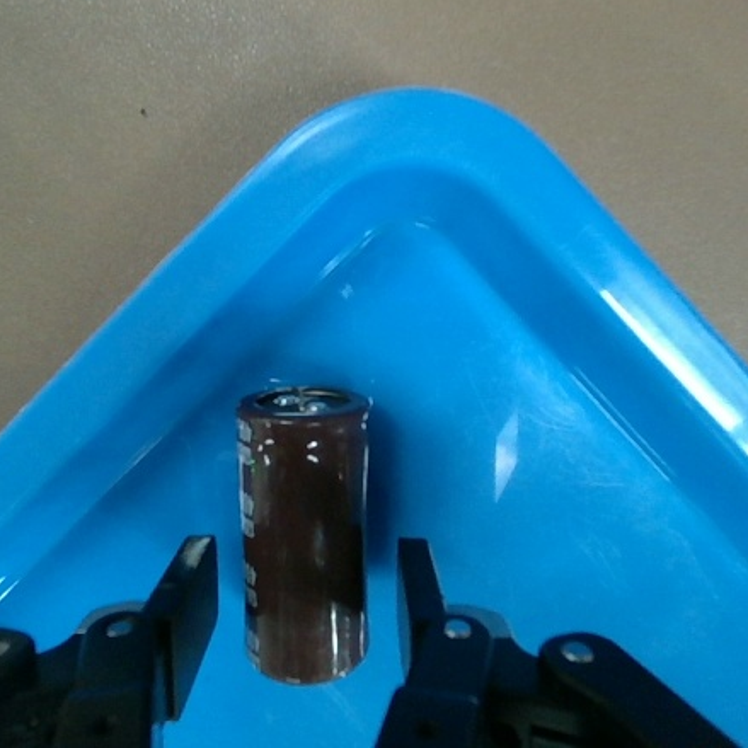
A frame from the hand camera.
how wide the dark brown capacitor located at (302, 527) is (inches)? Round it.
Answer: ~1 inch
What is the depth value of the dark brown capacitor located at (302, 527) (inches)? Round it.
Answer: ~5 inches
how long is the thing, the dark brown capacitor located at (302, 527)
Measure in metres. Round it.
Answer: ~0.07 metres
